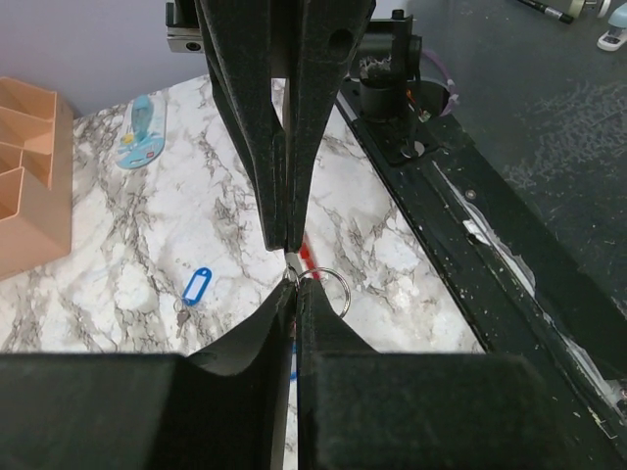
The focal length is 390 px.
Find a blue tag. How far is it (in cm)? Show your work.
Location: (201, 278)
Edges: (188, 304), (206, 267)
Size in the image = √((206 - 188)² + (304 - 267)²) = 41 px
Physical size ≈ 4.7 cm
Distance from the camera = focal length · physical size / size in the image = 390 · 4.7 / 41 = 44.7 cm
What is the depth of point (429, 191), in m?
0.469
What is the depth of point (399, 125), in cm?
52.3
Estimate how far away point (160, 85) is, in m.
0.702
